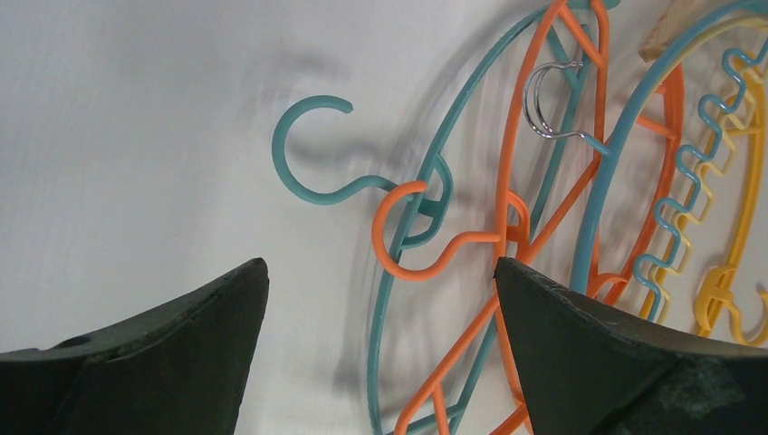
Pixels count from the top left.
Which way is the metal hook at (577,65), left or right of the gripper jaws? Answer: Easy: right.
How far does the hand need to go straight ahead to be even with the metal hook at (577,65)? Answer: Approximately 17.7 centimeters.
